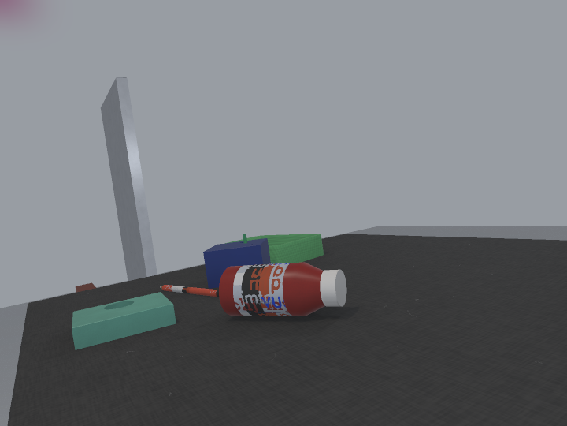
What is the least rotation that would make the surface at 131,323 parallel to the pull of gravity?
0 degrees
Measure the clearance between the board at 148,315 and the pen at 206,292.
5.1 centimeters
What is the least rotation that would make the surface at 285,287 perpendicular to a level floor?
18 degrees
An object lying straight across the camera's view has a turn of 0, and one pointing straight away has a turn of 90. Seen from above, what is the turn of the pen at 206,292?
42 degrees
